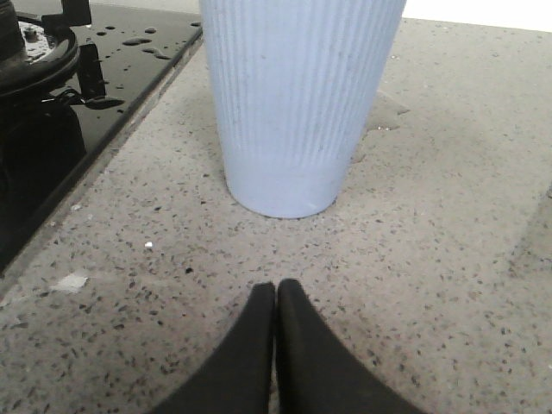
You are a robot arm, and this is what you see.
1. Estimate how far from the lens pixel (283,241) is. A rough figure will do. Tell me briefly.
Roughly 18 cm.
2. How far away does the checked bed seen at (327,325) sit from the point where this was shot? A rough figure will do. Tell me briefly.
The camera can't see the checked bed from here.
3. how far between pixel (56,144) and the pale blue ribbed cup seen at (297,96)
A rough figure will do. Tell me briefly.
It comes to 14 cm.
